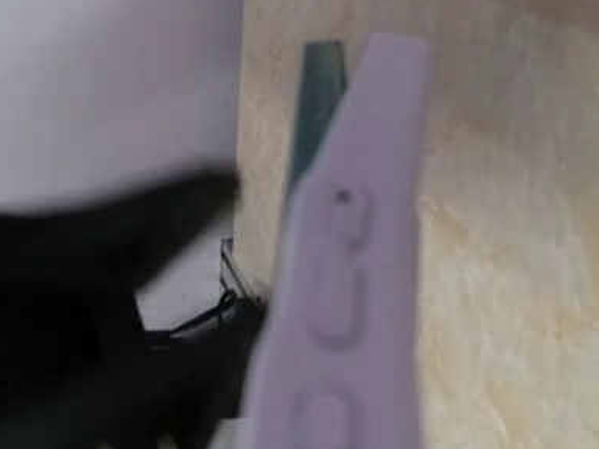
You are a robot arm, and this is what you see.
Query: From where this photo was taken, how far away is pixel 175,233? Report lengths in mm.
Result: 205 mm
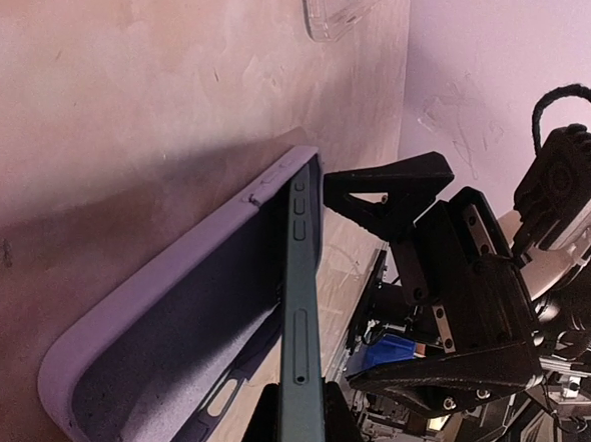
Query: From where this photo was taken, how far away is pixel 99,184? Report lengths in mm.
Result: 68 mm
